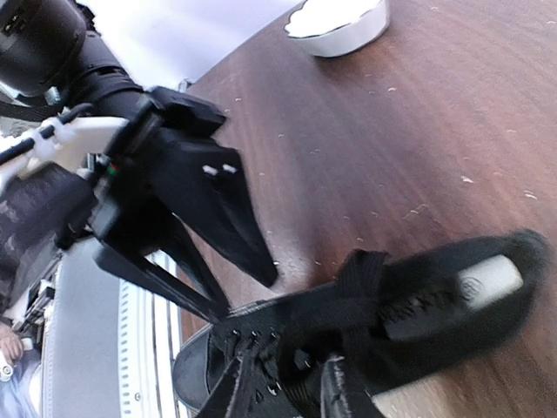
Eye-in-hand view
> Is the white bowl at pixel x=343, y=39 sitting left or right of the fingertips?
right
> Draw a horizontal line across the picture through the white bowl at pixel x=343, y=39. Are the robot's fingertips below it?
yes
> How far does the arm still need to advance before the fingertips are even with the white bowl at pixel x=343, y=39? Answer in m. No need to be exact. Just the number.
0.28
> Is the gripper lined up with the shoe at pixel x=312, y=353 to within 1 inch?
yes
